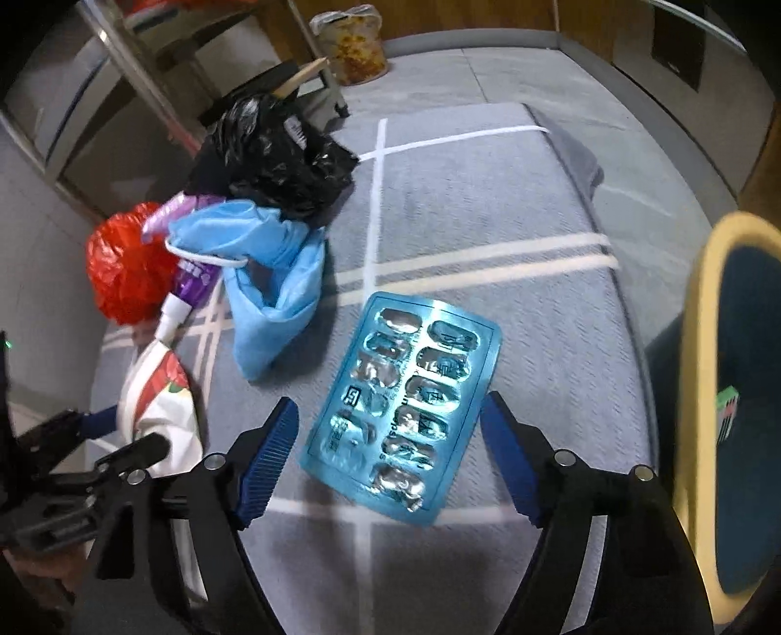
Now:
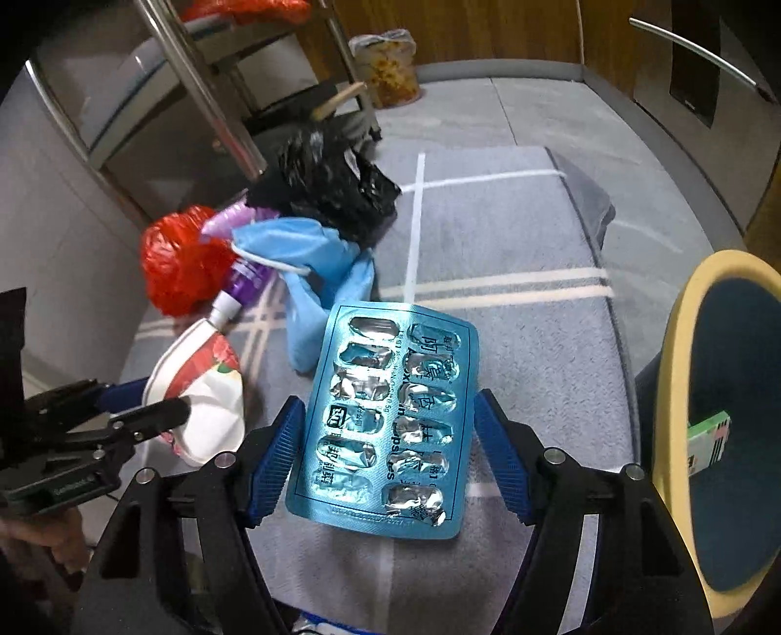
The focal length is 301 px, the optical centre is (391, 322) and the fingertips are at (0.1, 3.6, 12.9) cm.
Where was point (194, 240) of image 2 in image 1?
[137, 240]
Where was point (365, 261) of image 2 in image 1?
[315, 243]
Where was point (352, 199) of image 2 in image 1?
[297, 172]
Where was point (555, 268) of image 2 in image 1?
[544, 236]
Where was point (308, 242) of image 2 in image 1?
[241, 227]
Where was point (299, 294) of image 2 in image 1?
[233, 290]
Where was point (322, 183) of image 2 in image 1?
[258, 157]
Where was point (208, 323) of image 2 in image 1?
[159, 341]
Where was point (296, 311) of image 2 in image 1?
[233, 310]
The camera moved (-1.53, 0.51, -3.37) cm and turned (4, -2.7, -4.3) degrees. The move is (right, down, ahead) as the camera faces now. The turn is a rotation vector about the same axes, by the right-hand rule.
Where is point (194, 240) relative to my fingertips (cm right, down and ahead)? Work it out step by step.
In image 1: (137, 240)
Lens distortion: too large to triangulate
Depth ≈ 21.0 cm
Right of the camera ≈ -16.8 cm
Down from the camera ≈ -7.1 cm
Offset = (right, down, depth) - fingertips = (-16.8, -7.1, 21.0) - (0.1, 3.6, 12.9) = (-16.9, -10.7, 8.1) cm
Between the fingers? no
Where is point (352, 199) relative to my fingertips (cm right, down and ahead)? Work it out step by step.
In image 1: (297, 172)
Lens distortion: too large to triangulate
Depth ≈ 20.5 cm
Right of the camera ≈ -2.8 cm
Down from the camera ≈ -9.0 cm
Offset = (right, down, depth) - fingertips = (-2.8, -9.0, 20.5) - (0.1, 3.6, 12.9) = (-2.9, -12.6, 7.6) cm
Between the fingers? no
